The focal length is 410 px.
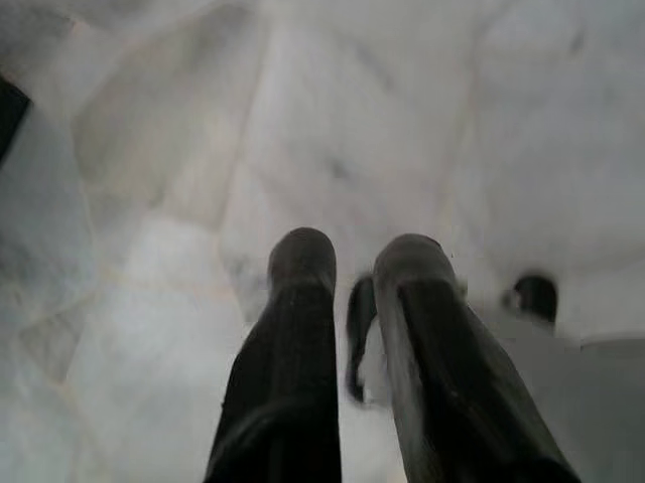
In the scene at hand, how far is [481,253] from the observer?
25.13 inches

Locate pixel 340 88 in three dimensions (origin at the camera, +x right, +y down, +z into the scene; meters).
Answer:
(0.025, -0.237, 0.639)

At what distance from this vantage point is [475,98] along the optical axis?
0.642m

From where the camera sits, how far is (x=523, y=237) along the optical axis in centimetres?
64.0

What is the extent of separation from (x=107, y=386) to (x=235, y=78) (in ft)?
1.718

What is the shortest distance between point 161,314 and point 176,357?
7.2 cm

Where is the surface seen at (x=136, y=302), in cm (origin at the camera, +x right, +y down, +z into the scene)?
(-29.3, 9.8, 64.2)

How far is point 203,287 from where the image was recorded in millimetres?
639

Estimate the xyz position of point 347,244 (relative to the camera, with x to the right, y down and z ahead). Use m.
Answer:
(0.035, 0.006, 0.637)

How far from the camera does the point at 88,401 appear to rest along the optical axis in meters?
0.646

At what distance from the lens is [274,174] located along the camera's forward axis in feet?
2.092

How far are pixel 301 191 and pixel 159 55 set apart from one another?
0.308 meters

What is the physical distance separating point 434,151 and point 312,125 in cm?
19.3

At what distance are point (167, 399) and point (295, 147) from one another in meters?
0.443

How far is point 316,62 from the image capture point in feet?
2.100

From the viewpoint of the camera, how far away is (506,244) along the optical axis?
0.639m

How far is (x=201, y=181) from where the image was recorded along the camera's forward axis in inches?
25.13

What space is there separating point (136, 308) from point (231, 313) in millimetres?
149
